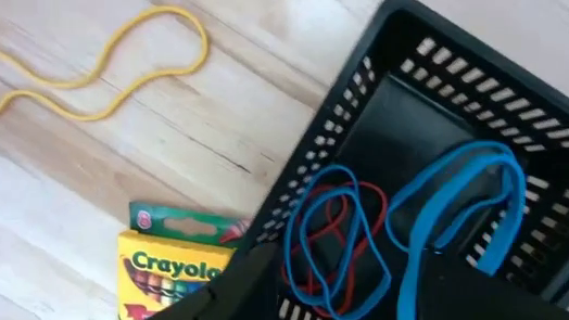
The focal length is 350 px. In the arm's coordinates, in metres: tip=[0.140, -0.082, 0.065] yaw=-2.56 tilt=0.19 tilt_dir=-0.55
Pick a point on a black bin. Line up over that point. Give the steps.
Black bin: pixel (429, 92)
Going straight down, the gripper lands at: (345, 205)
Gap right in the image ≈ 0.040 m
Gap up in the image ≈ 0.057 m
Image right, in the arm's axes = (cos(yaw), sin(yaw)) = (cos(-2.56), sin(-2.56)) = (-0.836, -0.549)
Image up, in the arm's axes = (-sin(yaw), cos(yaw)) = (0.549, -0.836)
Move = gap right * image right + gap up * image up = 0.040 * (-0.836, -0.549) + 0.057 * (0.549, -0.836) = (-0.002, -0.070) m
Goal = tip + move = (0.140, -0.082) + (-0.002, -0.070) = (0.138, -0.152) m
Distance to move = sqrt((-0.002)^2 + (-0.070)^2) = 0.070 m
Lined up to begin with (within 0.02 m)? 0.070 >= 0.02, so no
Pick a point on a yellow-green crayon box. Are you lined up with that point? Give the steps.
Yellow-green crayon box: pixel (166, 266)
Going straight down, the gripper lands at: (345, 205)
Gap right in the image ≈ -0.097 m
Gap up in the image ≈ -0.035 m
Image right, in the arm's axes = (cos(yaw), sin(yaw)) = (cos(-2.56), sin(-2.56)) = (-0.836, -0.549)
Image up, in the arm's axes = (-sin(yaw), cos(yaw)) = (0.549, -0.836)
Move = gap right * image right + gap up * image up = -0.097 * (-0.836, -0.549) + (-0.035) * (0.549, -0.836) = (0.062, 0.083) m
Goal = tip + move = (0.140, -0.082) + (0.062, 0.083) = (0.202, 0.001) m
Distance to move = sqrt(0.062^2 + 0.083^2) = 0.104 m
Lined up (within 0.02 m)? 0.104 >= 0.02, so no
